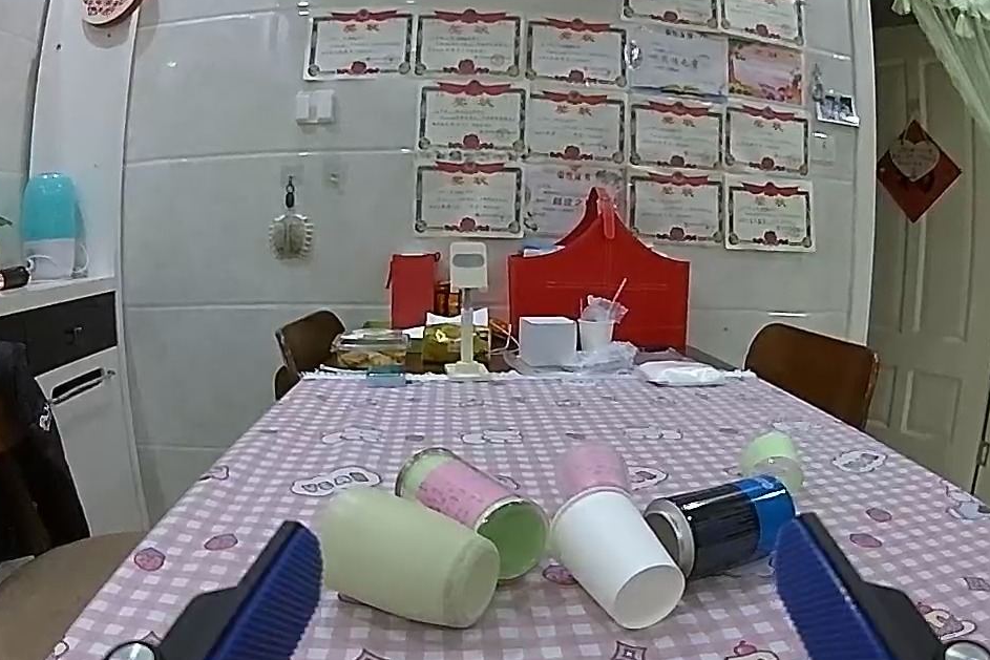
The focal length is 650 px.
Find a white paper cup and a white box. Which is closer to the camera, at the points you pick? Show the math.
White paper cup: at (614, 558), depth ≈ 39.5 cm
White box: at (548, 340), depth ≈ 125.6 cm
Comparison: 39.5 < 125.6
Closer: white paper cup
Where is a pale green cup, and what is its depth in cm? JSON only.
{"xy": [409, 574], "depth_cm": 36.7}
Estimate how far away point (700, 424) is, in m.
0.873
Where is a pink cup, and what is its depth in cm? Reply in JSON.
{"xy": [593, 469], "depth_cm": 54.1}
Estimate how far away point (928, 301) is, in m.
2.312
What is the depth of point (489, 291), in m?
1.624
